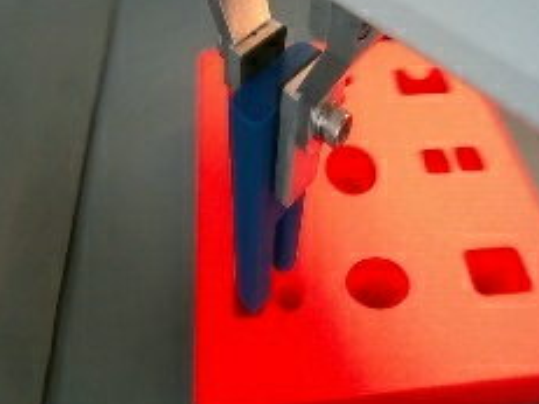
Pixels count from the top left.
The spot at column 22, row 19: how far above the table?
2.5 inches
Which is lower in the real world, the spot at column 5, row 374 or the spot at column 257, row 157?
The spot at column 5, row 374
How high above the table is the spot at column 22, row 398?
0.7 inches
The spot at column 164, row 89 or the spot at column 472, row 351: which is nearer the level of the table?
The spot at column 164, row 89
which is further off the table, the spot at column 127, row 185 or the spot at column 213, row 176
The spot at column 213, row 176
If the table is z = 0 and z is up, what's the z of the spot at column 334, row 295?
1.9 inches
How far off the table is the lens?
9.5 inches
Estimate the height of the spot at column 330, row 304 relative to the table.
1.9 inches
